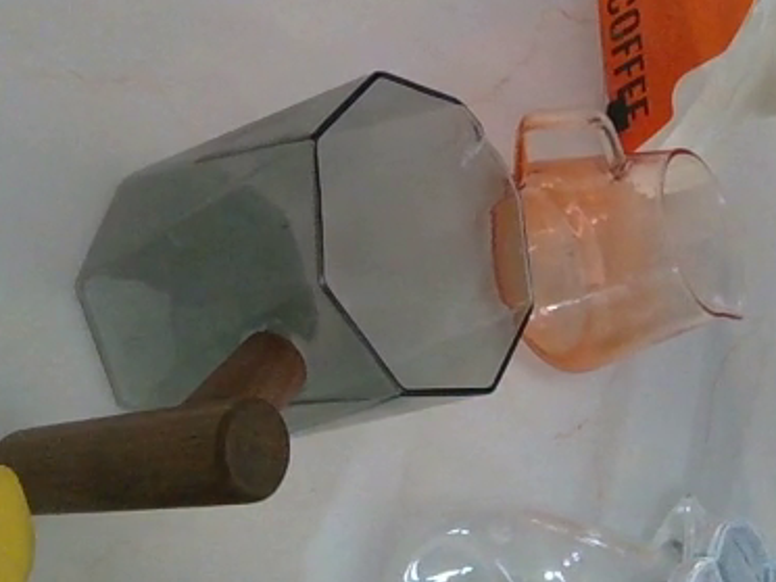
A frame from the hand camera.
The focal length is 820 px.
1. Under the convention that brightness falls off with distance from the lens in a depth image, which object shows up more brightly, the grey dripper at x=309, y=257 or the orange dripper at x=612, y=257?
the grey dripper
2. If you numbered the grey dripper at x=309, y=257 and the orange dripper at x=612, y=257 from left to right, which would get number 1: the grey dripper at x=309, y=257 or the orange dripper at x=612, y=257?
the grey dripper
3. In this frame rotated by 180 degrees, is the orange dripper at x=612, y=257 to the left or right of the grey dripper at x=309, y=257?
left
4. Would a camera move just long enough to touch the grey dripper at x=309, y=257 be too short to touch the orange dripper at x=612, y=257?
yes
